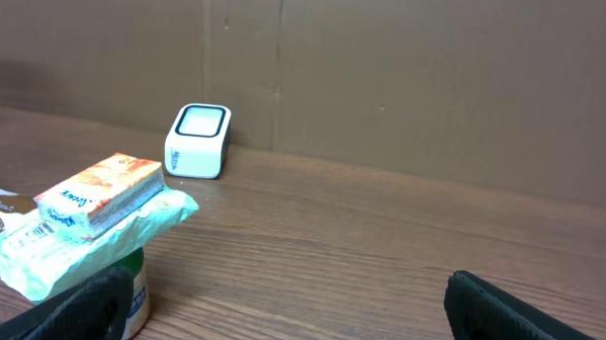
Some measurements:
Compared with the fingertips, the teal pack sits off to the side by 15.5 centimetres to the left.
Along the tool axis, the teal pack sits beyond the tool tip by 8.9 centimetres.
